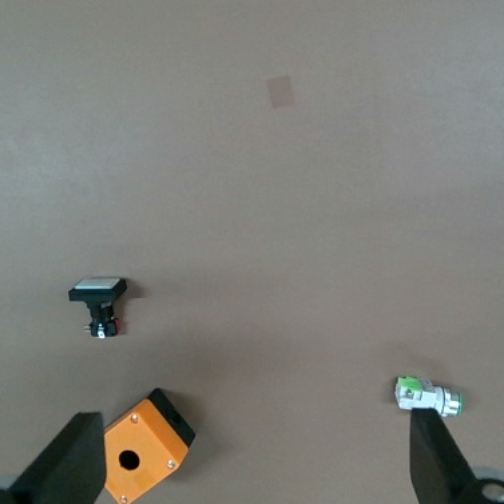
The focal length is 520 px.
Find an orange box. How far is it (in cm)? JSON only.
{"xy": [145, 447], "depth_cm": 50.6}
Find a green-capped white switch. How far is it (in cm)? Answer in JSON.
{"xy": [428, 397], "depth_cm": 51.2}
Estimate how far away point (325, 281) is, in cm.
53.9
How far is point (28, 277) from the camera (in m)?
0.567
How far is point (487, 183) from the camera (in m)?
0.516
